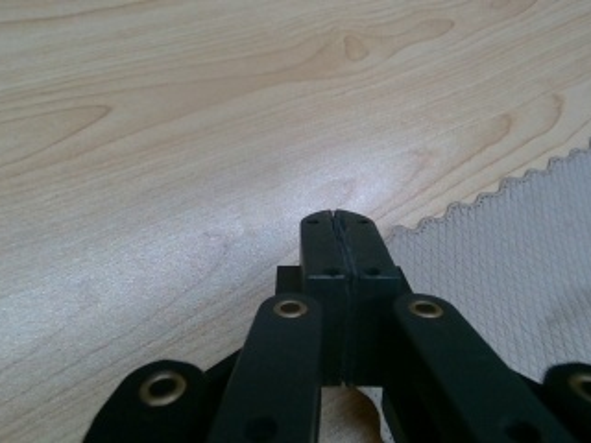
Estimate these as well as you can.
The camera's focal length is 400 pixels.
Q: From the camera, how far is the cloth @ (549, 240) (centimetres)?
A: Around 15.2 cm.
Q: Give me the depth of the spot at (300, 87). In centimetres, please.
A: Around 16.3 cm.
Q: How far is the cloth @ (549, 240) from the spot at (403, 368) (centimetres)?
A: Around 11.5 cm.
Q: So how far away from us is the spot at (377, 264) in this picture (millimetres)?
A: Around 86 mm.
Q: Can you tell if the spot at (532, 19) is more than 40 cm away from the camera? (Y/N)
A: N.
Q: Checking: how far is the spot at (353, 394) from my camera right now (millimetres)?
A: Around 101 mm.
